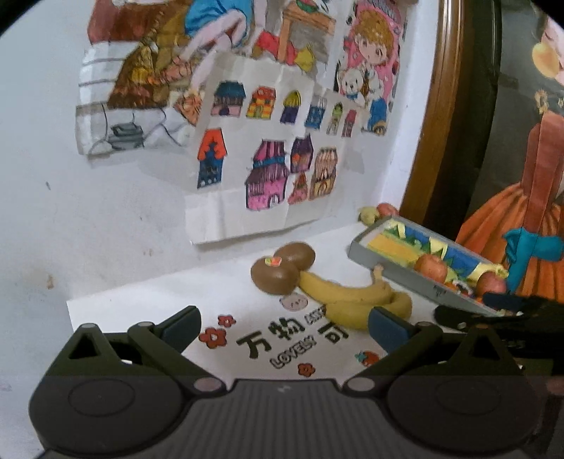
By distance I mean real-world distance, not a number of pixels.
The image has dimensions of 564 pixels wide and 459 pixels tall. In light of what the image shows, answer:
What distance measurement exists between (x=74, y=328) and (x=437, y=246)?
0.731 meters

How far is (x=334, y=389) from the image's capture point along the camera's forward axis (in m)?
0.054

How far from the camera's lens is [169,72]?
224 mm

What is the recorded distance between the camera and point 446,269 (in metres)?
0.401

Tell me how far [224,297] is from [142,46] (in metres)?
0.320

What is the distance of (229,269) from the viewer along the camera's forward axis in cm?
38.8

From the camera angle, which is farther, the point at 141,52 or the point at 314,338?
the point at 314,338

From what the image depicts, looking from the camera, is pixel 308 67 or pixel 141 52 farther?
pixel 308 67

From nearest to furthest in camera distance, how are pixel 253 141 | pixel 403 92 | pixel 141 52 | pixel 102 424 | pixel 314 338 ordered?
1. pixel 102 424
2. pixel 141 52
3. pixel 314 338
4. pixel 253 141
5. pixel 403 92

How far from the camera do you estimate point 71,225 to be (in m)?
0.222

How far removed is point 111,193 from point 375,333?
0.291 meters

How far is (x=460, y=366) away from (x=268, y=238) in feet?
1.360

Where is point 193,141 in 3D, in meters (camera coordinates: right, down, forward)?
(-0.112, -0.127, 0.290)

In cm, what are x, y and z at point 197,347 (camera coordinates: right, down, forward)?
(-9.2, 10.8, 25.1)

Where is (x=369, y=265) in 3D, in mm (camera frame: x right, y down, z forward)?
(155, 36, 459)

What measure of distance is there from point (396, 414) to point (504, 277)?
0.649 meters

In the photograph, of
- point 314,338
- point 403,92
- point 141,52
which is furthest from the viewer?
point 403,92

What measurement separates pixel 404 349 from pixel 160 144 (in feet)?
0.994

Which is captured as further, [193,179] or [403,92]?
[403,92]

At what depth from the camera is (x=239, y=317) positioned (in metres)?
0.304

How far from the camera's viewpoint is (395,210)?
25.98 inches

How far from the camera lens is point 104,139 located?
0.212 metres

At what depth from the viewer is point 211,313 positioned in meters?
0.300
